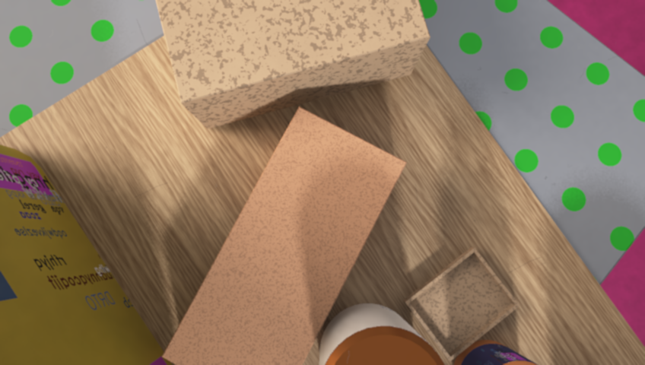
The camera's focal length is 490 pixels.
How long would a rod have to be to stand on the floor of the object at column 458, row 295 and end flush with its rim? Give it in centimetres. Around 0.8 centimeters
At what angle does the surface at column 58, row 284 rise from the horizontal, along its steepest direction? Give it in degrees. Around 90 deg
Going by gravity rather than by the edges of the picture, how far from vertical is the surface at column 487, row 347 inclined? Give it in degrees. Around 0 deg
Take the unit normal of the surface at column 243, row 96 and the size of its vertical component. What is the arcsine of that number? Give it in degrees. Around 0 deg
